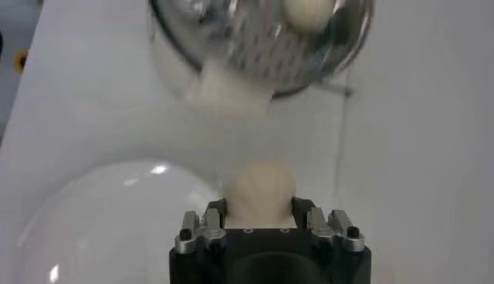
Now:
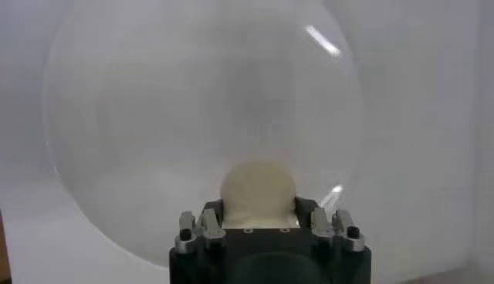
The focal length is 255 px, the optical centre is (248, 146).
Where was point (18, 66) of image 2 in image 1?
[12, 211]
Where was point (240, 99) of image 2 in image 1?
[155, 247]
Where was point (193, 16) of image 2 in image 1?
[137, 193]
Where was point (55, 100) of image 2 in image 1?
[28, 240]
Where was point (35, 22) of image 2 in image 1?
[35, 185]
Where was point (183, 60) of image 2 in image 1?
[123, 218]
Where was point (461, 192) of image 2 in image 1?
out of view
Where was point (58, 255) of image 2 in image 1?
out of view
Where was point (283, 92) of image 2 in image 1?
hidden
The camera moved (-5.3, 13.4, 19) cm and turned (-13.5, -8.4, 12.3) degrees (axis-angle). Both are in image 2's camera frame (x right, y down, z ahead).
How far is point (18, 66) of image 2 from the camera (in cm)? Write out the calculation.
In image 1: (12, 211)
Lens distortion: small
Corrected for the turn = (12, 211) rotated by (13.5, 8.4, -12.3) degrees = (92, 184)
Disparity in y = 184 - 66 = 118 px
Pixels from centre = 184 - 146 = 38 px
Depth = (focal length * move down - pixels from centre * move ahead) / disparity = (255 * 13.4 - 38 * 19) / 118 = (3417 - 722) / 118 = 2695 / 118 = 22.8 cm
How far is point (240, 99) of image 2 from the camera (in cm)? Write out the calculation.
In image 1: (155, 247)
Lens distortion: small
Corrected for the turn = (155, 247) rotated by (13.5, 8.4, -12.3) degrees = (215, 192)
Disparity in y = 192 - 99 = 93 px
Pixels from centre = 192 - 146 = 46 px
Depth = (focal length * move down - pixels from centre * move ahead) / disparity = (255 * 13.4 - 46 * 19) / 93 = (3417 - 874) / 93 = 2543 / 93 = 27.3 cm
